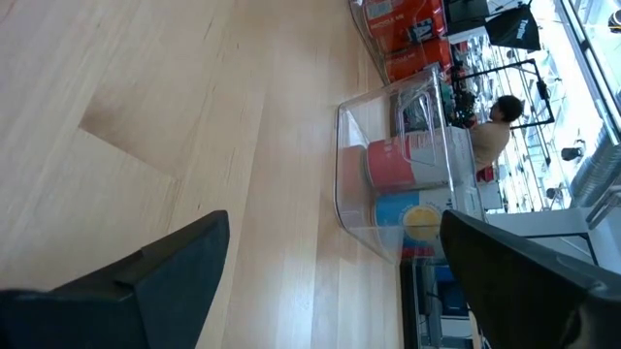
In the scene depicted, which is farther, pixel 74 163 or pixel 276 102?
pixel 276 102

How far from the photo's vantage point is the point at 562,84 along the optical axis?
3.390 meters

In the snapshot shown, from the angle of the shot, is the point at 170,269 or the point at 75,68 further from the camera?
the point at 75,68

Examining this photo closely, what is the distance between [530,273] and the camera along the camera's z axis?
7.3 centimetres

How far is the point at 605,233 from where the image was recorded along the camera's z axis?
10.976ft

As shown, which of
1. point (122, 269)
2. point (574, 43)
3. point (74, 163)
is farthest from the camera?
point (574, 43)

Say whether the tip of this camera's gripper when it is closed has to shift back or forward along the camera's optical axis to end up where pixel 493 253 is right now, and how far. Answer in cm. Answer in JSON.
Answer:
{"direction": "back", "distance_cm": 2.5}

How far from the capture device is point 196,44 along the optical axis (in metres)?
0.170

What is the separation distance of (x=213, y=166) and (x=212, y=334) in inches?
3.23

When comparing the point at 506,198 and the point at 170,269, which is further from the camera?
the point at 506,198

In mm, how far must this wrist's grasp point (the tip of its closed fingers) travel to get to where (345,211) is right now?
209

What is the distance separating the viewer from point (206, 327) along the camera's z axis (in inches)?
5.69

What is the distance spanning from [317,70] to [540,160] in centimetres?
407.6

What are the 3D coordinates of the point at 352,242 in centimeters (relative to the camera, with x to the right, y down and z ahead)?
(4.7, 6.9, 32.5)

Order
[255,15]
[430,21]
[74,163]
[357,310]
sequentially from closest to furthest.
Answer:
[74,163] → [255,15] → [357,310] → [430,21]

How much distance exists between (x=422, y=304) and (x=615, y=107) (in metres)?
3.918

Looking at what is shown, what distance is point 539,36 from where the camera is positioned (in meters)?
2.460

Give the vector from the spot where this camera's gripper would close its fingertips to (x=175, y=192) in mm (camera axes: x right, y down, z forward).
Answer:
(-70, -11, 32)

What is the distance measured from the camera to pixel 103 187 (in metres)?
0.114

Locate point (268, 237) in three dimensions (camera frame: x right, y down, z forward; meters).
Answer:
(-0.025, 0.039, 0.198)

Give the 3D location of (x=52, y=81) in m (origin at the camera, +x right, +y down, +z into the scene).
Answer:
(-0.086, -0.032, 0.105)

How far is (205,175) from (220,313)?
0.068 metres

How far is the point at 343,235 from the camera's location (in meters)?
0.305

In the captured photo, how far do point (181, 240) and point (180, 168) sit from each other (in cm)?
7.6

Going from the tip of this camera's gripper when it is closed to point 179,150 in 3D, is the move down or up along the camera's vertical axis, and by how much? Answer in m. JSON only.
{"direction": "up", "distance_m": 0.030}

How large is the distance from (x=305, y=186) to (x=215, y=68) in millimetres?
114

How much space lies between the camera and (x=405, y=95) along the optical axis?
364mm
